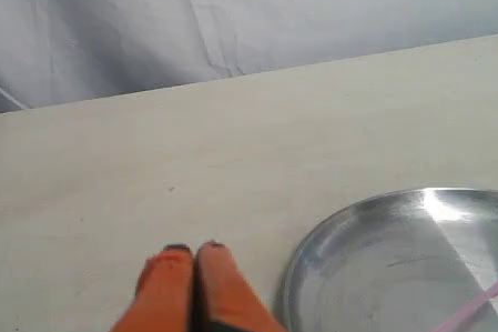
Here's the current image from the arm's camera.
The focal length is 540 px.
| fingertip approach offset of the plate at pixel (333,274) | 20.8cm. |
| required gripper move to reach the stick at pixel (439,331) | Right 14.6cm, down 14.8cm, forward 16.2cm. |
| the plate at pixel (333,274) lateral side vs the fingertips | Right. |
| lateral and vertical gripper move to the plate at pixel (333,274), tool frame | Right 9.5cm, down 14.1cm. |
